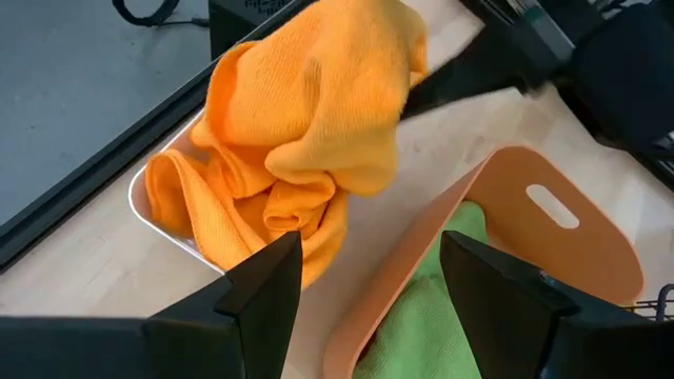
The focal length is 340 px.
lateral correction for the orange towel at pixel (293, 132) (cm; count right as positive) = -3.4
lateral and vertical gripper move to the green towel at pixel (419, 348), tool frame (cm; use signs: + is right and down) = [5.2, 15.1]
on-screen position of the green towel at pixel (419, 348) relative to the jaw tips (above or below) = below
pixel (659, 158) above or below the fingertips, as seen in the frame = above
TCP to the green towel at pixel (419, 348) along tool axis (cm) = 11.4
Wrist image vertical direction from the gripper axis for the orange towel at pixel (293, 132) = up
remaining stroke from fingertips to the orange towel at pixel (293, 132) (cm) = 7.9
